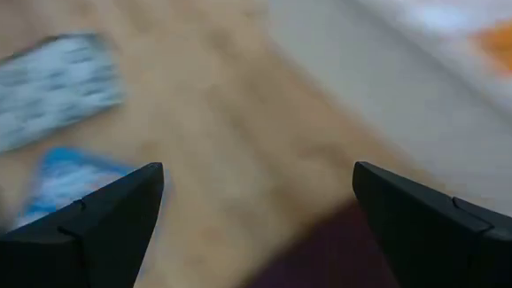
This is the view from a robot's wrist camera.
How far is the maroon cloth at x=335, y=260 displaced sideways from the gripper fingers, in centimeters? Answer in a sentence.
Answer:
Laterally, the maroon cloth at x=335, y=260 lies away from the gripper tips by 8.1 cm to the right.
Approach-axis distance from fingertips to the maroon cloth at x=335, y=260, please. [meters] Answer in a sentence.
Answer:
The approach depth from the fingertips to the maroon cloth at x=335, y=260 is about 0.121 m.
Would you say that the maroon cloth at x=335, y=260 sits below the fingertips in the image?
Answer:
Yes.
